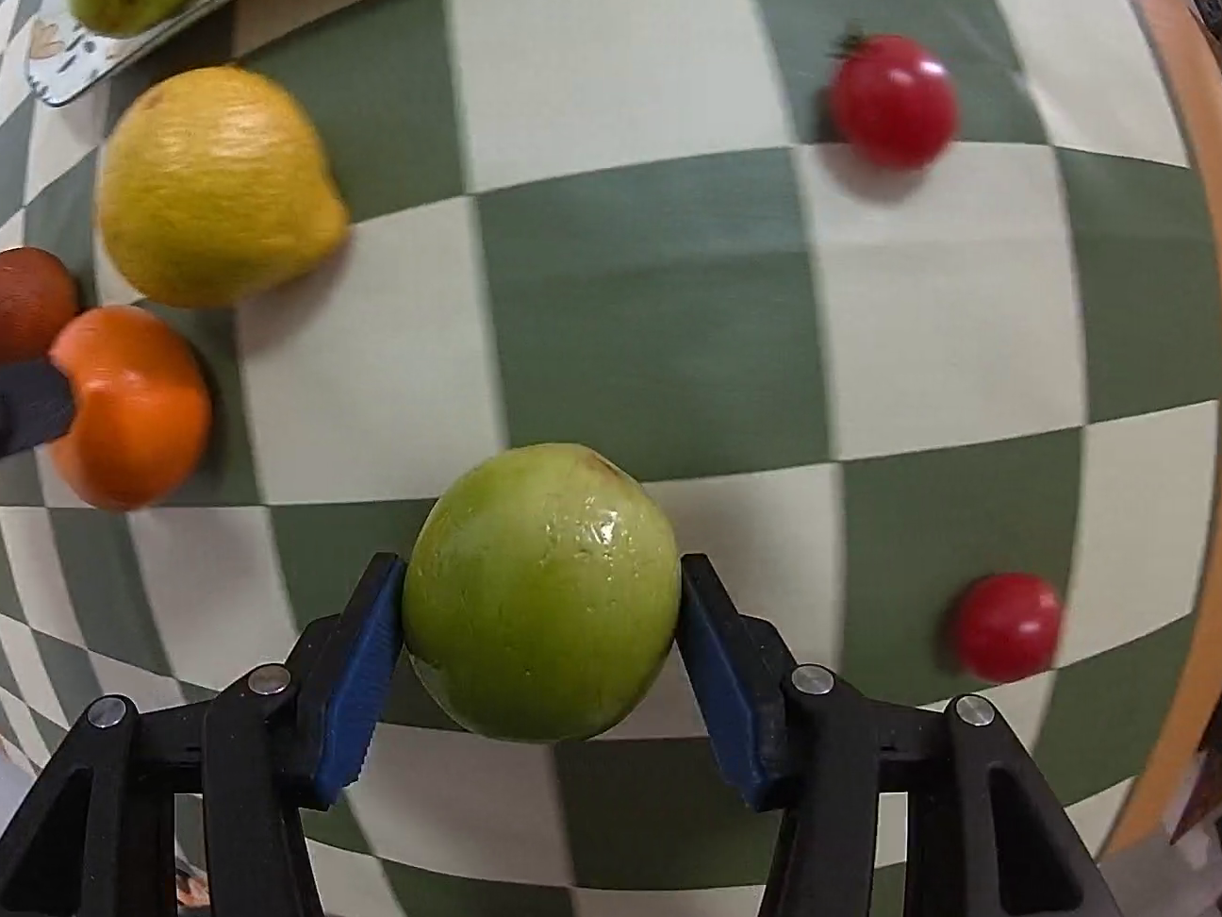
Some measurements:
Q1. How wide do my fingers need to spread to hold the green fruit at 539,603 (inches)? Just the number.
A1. 2.0

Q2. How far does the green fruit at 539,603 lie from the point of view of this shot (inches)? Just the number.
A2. 3.5

